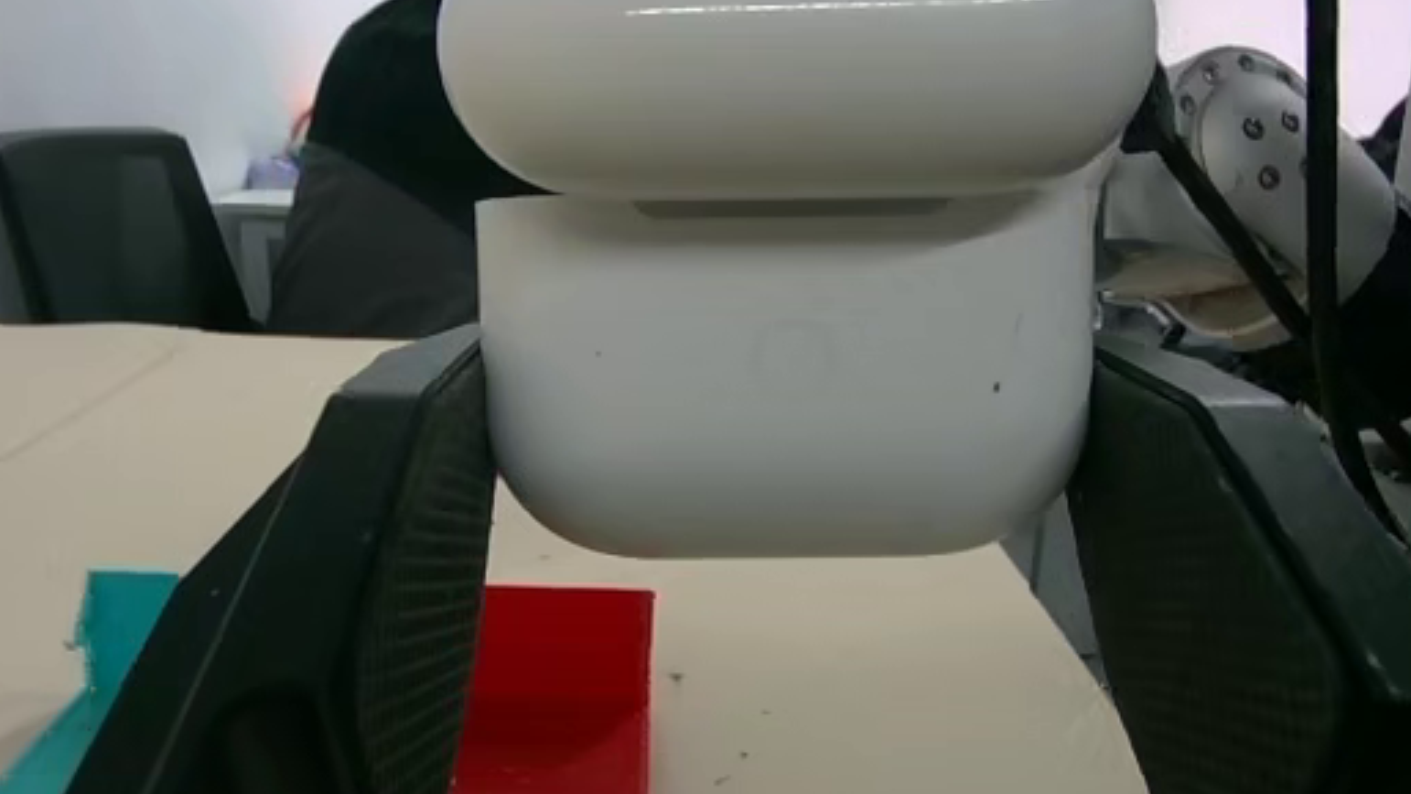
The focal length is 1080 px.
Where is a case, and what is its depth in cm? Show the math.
Location: (789, 292)
Edge pixels: (477, 229), (1095, 224)
Span in pixels = sqrt((1095 - 477)**2 + (229 - 224)**2) = 618 px
Real span ~ 5.0 cm
Distance from the camera = focal length * real span / span in pixels = 1080 * 5.0 / 618 = 8.7 cm
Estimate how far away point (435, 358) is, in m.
0.089
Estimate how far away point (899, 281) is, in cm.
8.3
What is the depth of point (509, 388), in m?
0.087
